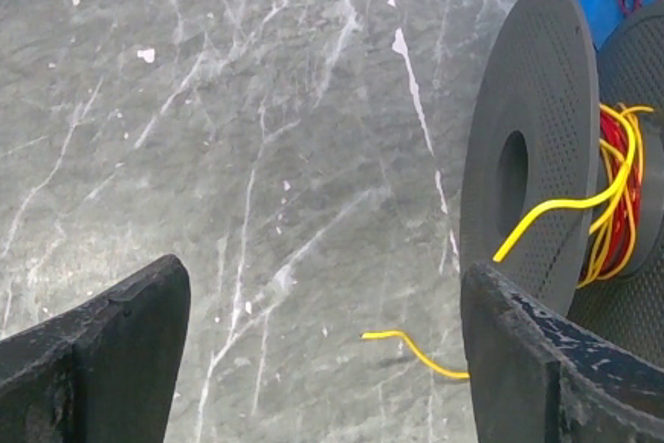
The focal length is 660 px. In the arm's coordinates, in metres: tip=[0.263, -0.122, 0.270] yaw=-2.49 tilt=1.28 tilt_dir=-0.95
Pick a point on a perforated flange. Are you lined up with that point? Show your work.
Perforated flange: at (535, 129)
Spot straight below the gripper: (288, 388)
Error right in the picture ≈ 0.101 m
Error up in the picture ≈ 0.099 m
Picture right, in the arm's axes = (cos(yaw), sin(yaw)) = (cos(-2.49), sin(-2.49)) = (-0.795, -0.606)
Picture up, in the arm's axes = (-sin(yaw), cos(yaw)) = (0.606, -0.795)
Move = error right × picture right + error up × picture up = 0.101 × (-0.795, -0.606) + 0.099 × (0.606, -0.795) = (-0.020, -0.140) m
New position = tip + move = (0.263, -0.122) + (-0.020, -0.140) = (0.243, -0.262) m
Distance to move = √((-0.020)² + (-0.140)²) = 0.141 m
Lined up (within 0.02 m)? 0.141 ≥ 0.02, so no
